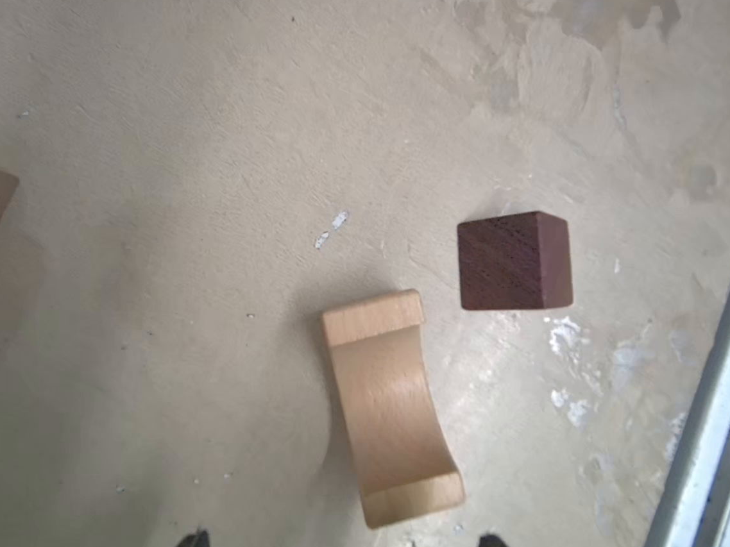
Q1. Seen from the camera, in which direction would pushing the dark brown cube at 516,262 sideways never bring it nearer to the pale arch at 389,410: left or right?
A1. right

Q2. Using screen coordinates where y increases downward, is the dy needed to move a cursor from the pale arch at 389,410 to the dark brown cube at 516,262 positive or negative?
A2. negative

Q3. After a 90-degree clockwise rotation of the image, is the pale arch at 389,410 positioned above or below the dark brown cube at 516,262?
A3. above

